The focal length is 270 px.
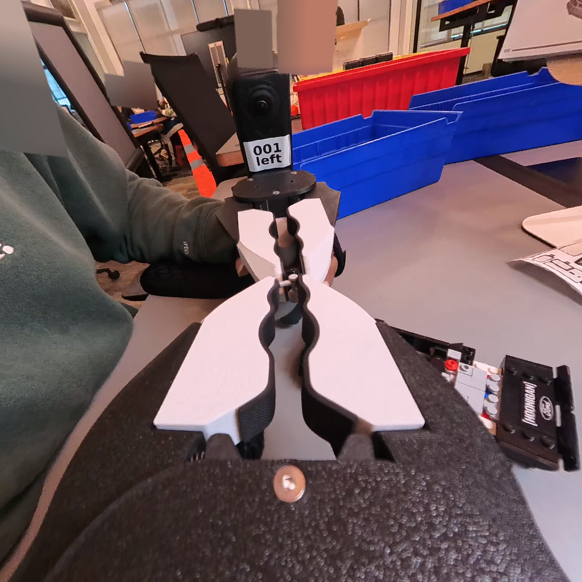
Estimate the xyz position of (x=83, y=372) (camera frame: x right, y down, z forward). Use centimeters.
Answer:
(-18.0, 7.1, 22.8)

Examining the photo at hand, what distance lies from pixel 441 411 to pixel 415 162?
1.514 feet

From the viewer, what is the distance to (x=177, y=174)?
13.706 ft

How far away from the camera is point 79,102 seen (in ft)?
1.87

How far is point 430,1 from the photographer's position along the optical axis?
4422 mm

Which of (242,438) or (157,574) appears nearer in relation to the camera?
(157,574)

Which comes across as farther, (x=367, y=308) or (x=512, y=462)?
(x=367, y=308)

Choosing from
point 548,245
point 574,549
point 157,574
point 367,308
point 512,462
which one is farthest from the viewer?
point 548,245

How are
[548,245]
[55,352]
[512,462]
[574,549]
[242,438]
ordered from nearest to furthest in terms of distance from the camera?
[242,438]
[574,549]
[512,462]
[55,352]
[548,245]

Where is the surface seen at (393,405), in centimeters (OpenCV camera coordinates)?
(2.6, 2.9, 6.7)

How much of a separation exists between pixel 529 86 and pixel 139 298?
0.94 meters

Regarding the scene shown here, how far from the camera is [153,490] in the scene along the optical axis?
4.7 cm

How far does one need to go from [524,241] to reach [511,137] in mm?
332

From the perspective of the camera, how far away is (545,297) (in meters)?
0.24

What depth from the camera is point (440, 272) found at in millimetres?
297

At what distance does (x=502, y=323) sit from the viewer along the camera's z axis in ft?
0.76

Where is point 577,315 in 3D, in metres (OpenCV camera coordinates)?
(0.239, 0.021, 0.224)

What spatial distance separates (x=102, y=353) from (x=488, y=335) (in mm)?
348

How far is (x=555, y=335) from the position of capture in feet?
0.70

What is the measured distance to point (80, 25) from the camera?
4946mm

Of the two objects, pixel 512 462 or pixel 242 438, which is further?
pixel 512 462

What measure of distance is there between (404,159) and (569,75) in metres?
0.18
